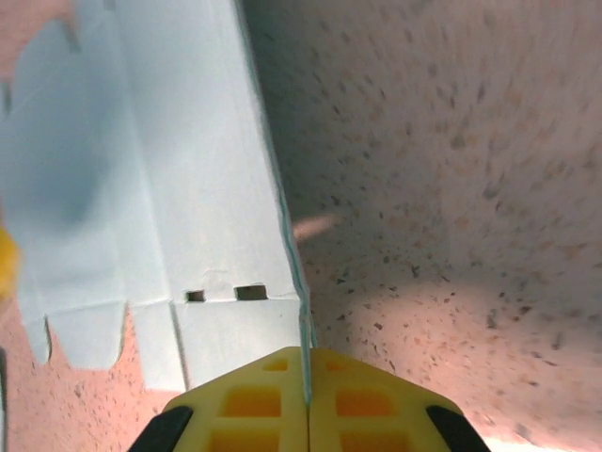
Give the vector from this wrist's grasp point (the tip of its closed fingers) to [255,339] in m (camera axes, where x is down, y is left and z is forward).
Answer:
(0.010, 0.021, 0.058)

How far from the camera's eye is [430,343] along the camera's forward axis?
0.115 metres

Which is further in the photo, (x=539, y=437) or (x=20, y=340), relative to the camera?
(x=20, y=340)

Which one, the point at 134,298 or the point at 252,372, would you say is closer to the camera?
the point at 252,372

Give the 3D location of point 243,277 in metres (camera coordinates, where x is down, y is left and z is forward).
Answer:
(0.019, 0.024, 0.151)

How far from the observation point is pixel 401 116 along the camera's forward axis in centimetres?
11.5

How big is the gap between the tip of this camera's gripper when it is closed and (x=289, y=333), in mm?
49

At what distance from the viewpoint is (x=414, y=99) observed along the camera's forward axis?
0.113 m

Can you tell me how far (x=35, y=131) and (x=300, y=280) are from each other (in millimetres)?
224

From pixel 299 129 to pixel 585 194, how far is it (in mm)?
89

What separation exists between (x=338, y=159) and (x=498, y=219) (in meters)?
0.054

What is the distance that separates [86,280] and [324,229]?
16.8cm

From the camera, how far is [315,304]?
13.7cm

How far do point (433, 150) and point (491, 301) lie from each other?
0.156ft

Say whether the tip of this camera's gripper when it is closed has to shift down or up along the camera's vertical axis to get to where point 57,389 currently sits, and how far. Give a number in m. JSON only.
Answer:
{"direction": "down", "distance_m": 0.077}

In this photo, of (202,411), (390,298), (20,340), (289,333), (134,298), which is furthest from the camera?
(20,340)

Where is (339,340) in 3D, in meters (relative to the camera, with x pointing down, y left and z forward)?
(0.040, -0.013, 0.133)

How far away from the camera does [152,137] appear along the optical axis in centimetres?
17.6

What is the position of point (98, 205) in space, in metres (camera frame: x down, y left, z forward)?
(-0.014, 0.116, 0.208)

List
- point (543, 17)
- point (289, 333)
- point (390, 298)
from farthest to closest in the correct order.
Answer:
1. point (289, 333)
2. point (390, 298)
3. point (543, 17)

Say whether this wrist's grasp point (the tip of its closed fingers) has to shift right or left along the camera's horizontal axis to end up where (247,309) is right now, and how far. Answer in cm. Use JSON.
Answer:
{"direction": "left", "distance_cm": 2.4}

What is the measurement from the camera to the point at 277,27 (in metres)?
0.137

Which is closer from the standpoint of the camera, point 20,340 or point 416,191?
point 416,191

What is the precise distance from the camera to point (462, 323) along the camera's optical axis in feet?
0.360

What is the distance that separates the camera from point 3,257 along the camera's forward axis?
140 mm

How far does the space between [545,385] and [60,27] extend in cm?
29.2

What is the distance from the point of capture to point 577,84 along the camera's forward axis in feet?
0.300
